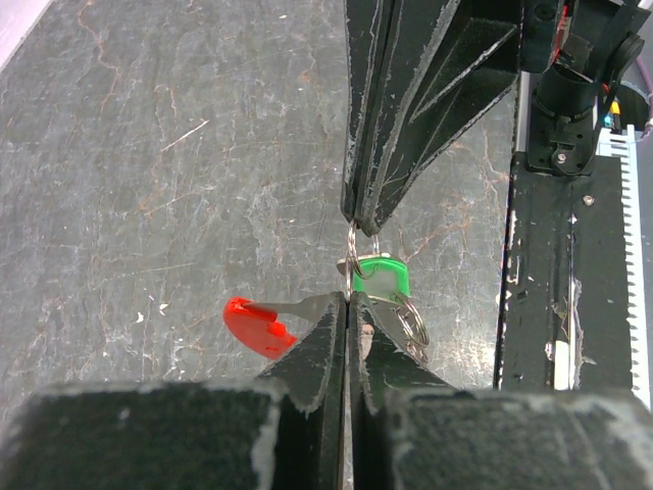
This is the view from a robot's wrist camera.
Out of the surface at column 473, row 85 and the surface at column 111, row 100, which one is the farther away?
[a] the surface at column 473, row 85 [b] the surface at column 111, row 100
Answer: b
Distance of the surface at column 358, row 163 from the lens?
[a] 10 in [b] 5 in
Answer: b
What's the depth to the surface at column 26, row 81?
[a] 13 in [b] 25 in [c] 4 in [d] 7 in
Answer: b
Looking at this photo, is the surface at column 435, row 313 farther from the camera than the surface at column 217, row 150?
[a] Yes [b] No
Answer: b
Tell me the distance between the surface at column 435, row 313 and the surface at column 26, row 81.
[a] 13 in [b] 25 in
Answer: b
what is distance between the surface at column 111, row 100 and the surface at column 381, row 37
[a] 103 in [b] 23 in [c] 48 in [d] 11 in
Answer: b
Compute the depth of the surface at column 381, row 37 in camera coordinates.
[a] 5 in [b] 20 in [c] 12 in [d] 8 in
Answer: a
